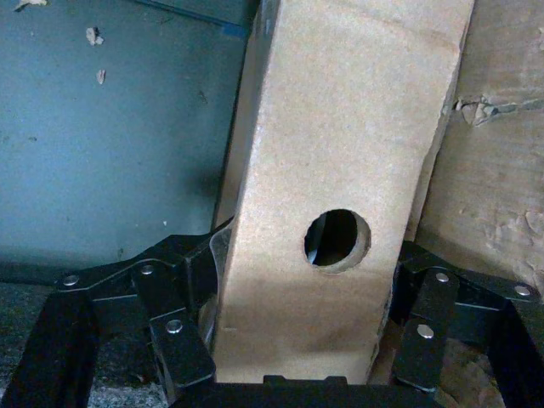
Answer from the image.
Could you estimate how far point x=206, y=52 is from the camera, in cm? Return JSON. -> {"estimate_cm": 23.2}
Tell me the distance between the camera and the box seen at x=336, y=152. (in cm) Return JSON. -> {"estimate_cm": 11.0}
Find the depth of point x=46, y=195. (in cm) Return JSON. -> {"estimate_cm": 23.4}
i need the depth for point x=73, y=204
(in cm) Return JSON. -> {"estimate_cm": 23.9}
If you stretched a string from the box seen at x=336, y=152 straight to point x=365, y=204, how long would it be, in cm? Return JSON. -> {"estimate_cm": 1.9}
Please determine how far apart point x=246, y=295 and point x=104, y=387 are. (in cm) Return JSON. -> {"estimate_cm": 9.9}
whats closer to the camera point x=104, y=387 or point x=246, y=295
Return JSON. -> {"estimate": "point x=246, y=295"}
